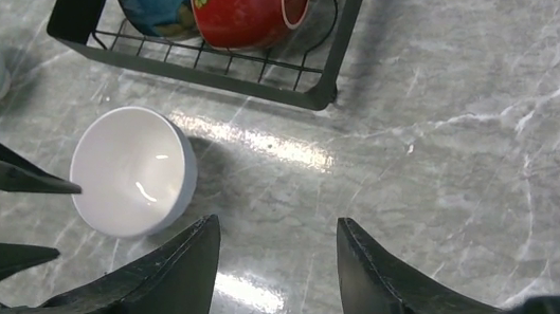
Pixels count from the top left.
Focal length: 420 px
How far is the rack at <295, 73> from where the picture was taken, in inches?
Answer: 15.8 in
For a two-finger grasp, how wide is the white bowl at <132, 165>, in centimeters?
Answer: 11.8 cm
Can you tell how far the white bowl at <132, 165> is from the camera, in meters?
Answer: 0.438 m
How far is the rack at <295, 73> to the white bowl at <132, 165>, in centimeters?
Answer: 19.6 cm
